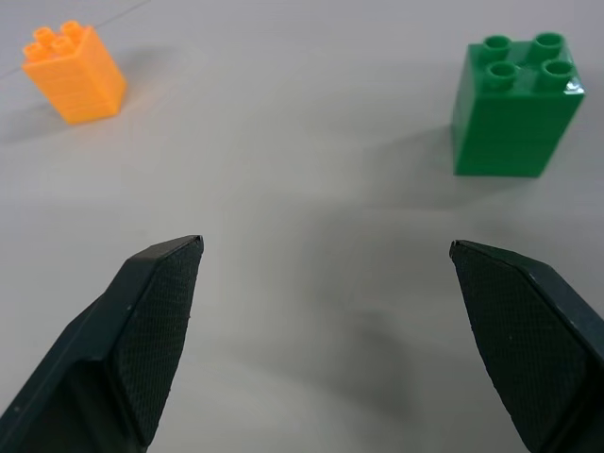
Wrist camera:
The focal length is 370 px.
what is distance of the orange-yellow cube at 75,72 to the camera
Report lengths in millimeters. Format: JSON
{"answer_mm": 193}
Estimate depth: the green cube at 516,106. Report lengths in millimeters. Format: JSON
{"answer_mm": 121}
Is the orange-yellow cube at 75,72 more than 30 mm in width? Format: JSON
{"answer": true}
